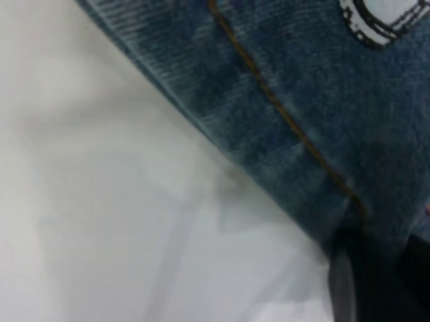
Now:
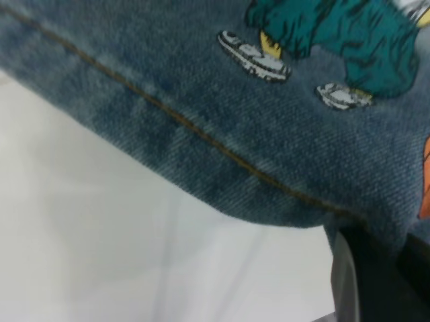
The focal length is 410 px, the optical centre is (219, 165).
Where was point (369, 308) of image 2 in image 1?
on the gripper
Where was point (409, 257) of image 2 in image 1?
on the gripper
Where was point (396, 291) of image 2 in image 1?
on the gripper
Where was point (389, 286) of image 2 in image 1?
on the gripper
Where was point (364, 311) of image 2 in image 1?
on the gripper
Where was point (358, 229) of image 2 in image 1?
on the gripper
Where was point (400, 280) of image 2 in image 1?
on the gripper
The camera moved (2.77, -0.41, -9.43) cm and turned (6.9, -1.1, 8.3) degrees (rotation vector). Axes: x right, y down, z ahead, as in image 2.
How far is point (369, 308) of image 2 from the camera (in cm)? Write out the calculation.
In image 1: it moves with the camera, so can't triangulate
Depth ≈ 8.4 cm
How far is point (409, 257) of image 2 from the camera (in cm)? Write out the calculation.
In image 1: it moves with the camera, so can't triangulate
Depth ≈ 10.6 cm
